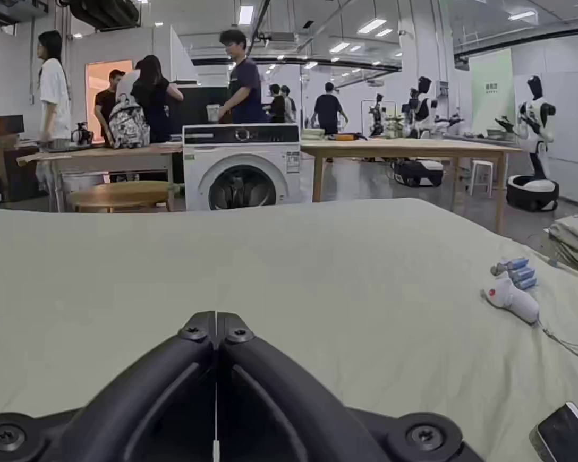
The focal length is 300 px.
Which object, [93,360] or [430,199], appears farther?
[430,199]

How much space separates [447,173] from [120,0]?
6406 mm

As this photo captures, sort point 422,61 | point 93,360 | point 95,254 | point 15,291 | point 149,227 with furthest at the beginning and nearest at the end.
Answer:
point 422,61 > point 149,227 > point 95,254 > point 15,291 > point 93,360

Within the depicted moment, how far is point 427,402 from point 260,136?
1.334m

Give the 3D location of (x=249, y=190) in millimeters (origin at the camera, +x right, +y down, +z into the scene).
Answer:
(-206, -213, 1570)

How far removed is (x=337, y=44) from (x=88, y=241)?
29.076 feet

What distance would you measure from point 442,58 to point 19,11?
895.9 centimetres

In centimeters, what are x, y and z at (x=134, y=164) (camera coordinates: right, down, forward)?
(-86.8, -36.3, 151.6)

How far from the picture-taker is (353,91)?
7460mm

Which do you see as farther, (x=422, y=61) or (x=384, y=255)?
(x=422, y=61)

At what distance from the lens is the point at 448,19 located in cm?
536.6

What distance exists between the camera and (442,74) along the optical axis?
5754 millimetres

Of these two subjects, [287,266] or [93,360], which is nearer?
[93,360]

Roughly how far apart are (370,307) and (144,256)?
47.6 centimetres

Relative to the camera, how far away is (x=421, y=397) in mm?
315

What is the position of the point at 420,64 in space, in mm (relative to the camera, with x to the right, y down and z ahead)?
(3111, -3440, 5693)

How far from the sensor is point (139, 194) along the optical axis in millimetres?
1716

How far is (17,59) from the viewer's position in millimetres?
3564

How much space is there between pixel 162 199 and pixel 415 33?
668.3 cm

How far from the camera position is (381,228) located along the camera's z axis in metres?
0.856

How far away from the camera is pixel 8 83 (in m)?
3.446

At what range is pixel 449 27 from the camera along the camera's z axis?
542.9 cm

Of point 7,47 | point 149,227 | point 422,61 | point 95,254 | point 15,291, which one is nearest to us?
point 15,291
